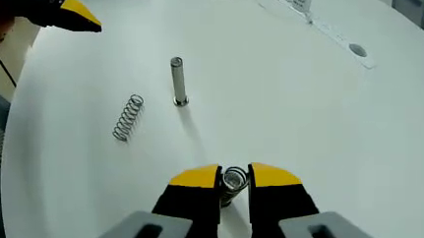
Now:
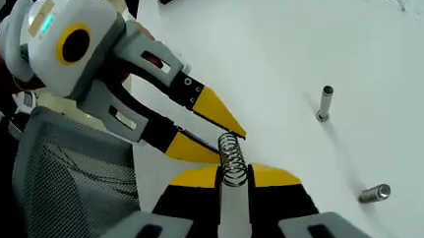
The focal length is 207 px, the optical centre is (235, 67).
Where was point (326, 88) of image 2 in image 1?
[173, 59]
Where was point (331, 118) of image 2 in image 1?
[189, 103]
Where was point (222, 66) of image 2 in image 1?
[104, 46]
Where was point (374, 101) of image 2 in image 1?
[247, 95]
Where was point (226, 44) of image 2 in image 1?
[116, 29]
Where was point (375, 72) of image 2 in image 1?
[256, 68]
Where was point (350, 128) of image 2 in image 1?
[211, 117]
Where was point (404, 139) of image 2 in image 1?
[284, 139]
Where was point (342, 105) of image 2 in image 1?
[207, 94]
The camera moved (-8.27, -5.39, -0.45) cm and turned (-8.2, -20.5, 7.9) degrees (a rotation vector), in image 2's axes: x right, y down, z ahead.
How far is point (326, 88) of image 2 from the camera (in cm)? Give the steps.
Match in image 1: (173, 59)
Lens distortion: too large to triangulate
Depth by eye ≈ 19.9 cm
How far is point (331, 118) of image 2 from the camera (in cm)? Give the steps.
Match in image 1: (189, 103)
Lens distortion: too large to triangulate
Depth by eye ≈ 23.3 cm
